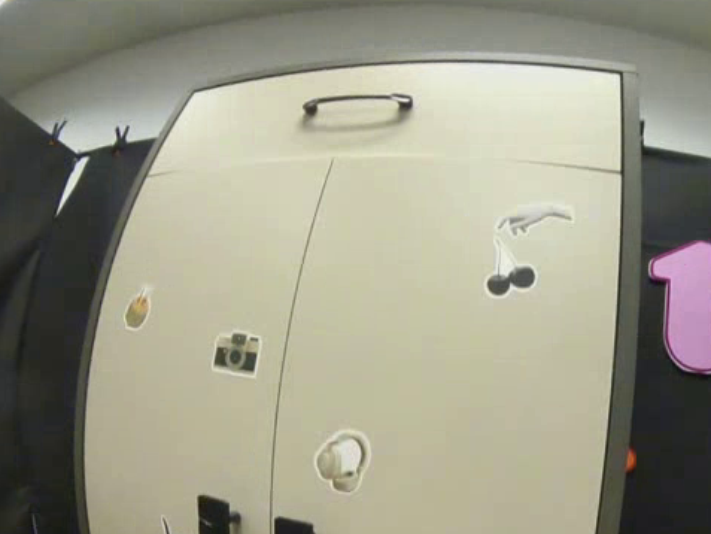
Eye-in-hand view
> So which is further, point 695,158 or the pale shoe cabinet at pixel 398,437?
point 695,158
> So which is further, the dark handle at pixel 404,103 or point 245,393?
the dark handle at pixel 404,103
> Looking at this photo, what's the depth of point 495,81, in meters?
0.430 m
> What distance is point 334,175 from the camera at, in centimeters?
41.8 cm
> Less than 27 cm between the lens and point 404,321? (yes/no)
no
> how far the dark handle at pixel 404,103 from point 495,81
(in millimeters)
94 mm
